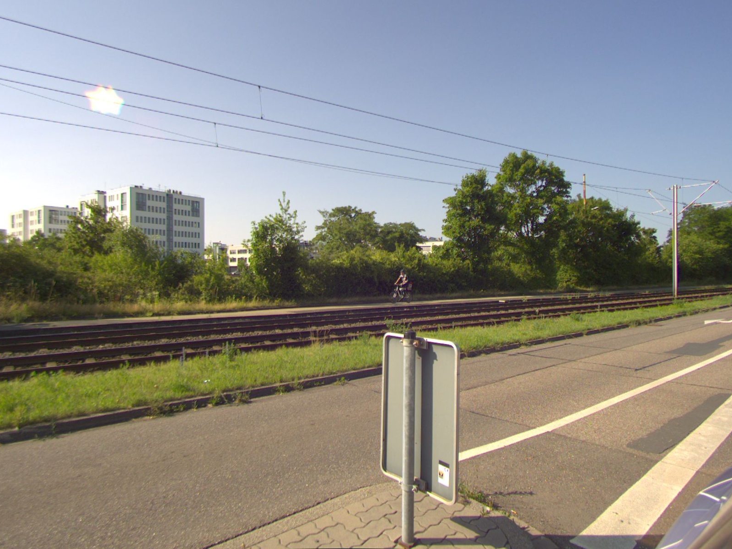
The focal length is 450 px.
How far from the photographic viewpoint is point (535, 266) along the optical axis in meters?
39.9

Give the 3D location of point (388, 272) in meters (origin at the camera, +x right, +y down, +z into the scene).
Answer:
(1.39, -0.14, 28.98)

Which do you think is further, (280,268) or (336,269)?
(336,269)

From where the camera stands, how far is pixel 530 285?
3885cm

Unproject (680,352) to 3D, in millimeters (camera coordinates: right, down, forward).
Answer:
(6155, 1465, 9168)

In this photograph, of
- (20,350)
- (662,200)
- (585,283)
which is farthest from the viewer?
(585,283)

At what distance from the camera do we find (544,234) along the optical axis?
4153 centimetres

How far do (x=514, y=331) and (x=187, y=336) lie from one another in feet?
28.7

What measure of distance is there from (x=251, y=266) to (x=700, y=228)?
73.7 meters

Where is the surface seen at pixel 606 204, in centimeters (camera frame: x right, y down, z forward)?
(2419, -677, 4652)

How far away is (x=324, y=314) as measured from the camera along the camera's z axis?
18.3 meters

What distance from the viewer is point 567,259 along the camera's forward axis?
47.5 metres

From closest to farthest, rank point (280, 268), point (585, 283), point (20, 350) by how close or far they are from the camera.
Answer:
point (20, 350) < point (280, 268) < point (585, 283)

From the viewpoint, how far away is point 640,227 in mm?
50873

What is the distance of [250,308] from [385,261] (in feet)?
34.0

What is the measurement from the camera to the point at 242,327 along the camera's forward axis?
590 inches

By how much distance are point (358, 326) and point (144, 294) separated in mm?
13041

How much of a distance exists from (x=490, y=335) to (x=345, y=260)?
17306mm

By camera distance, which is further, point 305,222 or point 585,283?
point 585,283

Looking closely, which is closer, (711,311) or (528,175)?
(711,311)

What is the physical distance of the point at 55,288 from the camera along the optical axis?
18.9 meters

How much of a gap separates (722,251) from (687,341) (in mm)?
71189

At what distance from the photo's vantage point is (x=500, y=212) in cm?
3395
